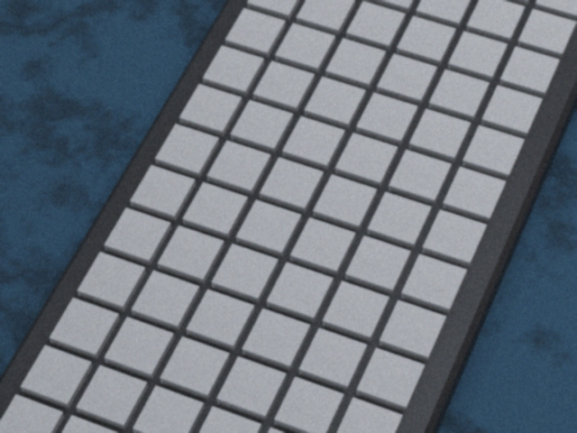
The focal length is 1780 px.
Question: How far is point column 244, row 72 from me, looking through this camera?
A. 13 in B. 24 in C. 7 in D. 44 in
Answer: B

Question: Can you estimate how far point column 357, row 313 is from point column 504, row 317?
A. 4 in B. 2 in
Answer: B

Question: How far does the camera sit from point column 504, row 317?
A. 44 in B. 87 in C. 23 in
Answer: C

